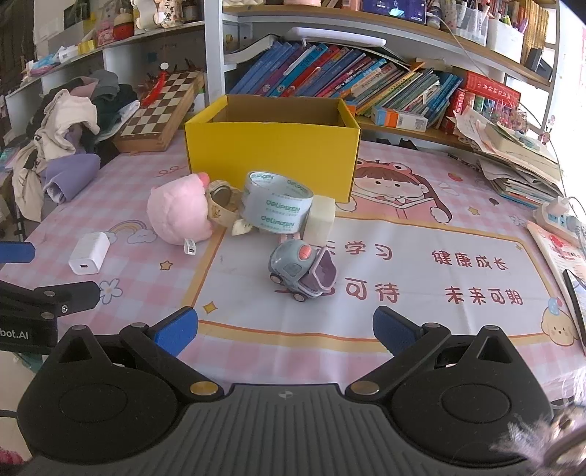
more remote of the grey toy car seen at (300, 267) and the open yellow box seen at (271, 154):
the open yellow box
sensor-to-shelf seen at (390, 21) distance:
0.437 metres
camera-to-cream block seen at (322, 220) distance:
0.308 metres
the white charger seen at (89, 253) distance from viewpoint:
0.273 metres
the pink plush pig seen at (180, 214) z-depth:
0.284 metres
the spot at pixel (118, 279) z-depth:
0.280 metres
